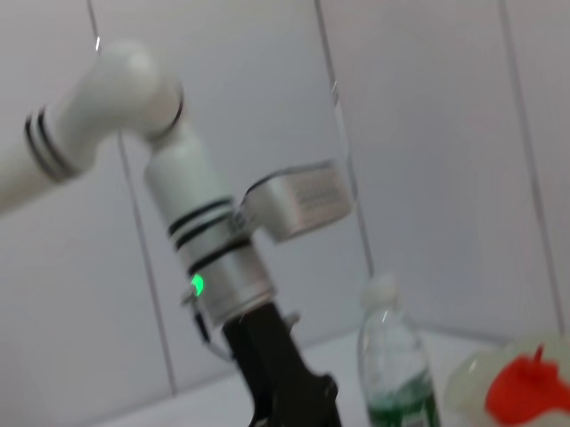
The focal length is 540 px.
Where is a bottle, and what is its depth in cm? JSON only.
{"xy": [392, 365], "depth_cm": 44.0}
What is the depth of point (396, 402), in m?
0.435
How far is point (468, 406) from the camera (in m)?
0.495
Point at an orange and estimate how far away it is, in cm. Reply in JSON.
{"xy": [525, 388], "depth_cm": 47.4}
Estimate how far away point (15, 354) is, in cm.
80.9
